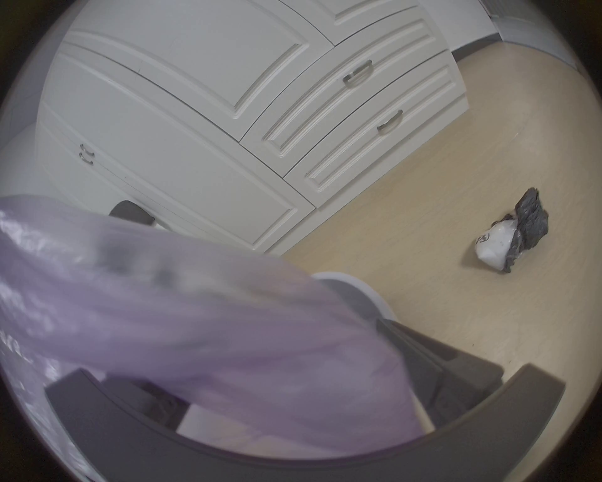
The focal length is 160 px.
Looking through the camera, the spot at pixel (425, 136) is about 44.5 centimetres away.
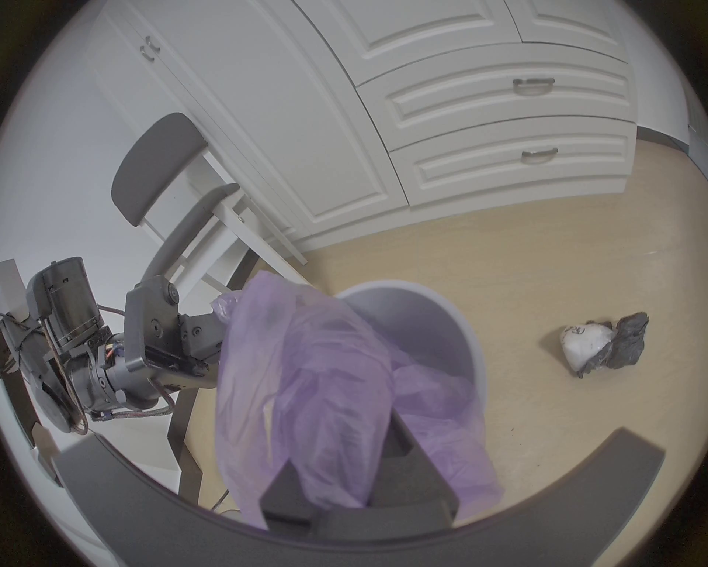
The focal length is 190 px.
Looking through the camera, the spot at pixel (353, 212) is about 63.0 centimetres away.
